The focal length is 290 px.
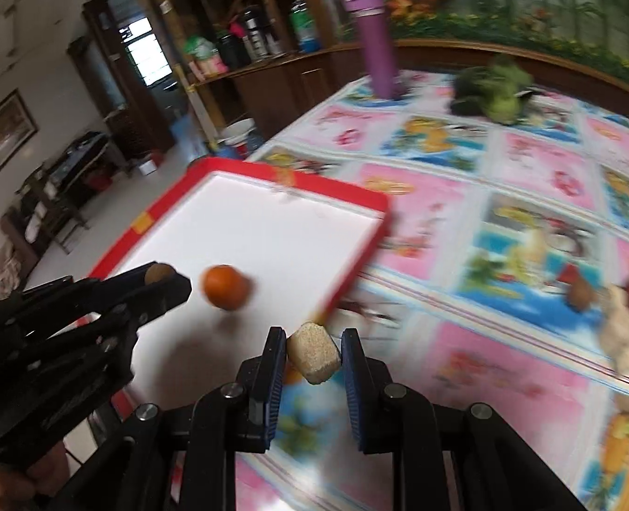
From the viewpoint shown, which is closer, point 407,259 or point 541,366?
point 541,366

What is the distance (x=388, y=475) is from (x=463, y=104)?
1.354ft

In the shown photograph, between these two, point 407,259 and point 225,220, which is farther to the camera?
point 225,220

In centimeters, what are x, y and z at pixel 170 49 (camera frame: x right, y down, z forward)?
(-102.5, -148.2, 145.7)

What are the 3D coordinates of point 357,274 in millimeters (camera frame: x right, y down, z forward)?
(31, 13, 202)

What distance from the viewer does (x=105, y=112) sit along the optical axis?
3108 millimetres

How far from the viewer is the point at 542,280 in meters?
0.16

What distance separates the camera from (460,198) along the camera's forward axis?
0.23 meters

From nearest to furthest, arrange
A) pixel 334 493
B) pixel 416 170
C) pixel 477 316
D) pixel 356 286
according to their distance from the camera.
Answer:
1. pixel 334 493
2. pixel 477 316
3. pixel 356 286
4. pixel 416 170

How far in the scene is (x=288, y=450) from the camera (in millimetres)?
138

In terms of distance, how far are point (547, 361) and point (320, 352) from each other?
0.14 meters

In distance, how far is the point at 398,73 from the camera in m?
0.40

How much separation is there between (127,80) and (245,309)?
3.59 metres

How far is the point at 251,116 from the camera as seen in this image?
5.119ft

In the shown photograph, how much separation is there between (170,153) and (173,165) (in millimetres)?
505

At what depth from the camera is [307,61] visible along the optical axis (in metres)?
1.16

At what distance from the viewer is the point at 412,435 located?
0.06m

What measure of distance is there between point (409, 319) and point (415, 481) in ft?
0.46

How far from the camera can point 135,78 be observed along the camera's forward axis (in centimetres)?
236.0

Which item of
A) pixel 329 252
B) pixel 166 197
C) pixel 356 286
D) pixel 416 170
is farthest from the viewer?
pixel 166 197

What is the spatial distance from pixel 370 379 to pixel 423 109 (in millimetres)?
415

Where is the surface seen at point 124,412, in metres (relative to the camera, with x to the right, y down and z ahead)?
(-0.136, 0.111, 0.148)

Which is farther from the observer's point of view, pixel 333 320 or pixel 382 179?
pixel 382 179
